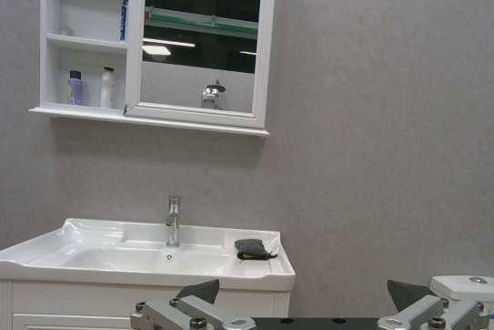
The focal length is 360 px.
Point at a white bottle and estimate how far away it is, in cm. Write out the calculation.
Pixel: (107, 79)
Edges: (107, 67), (107, 108)
Size in the image = 108 - 67 = 41 px
Physical size ≈ 13.0 cm
Depth = focal length · physical size / size in the image = 360 · 13.0 / 41 = 114.1 cm
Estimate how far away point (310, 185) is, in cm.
129.3
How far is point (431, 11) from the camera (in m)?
1.233
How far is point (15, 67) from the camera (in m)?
1.148
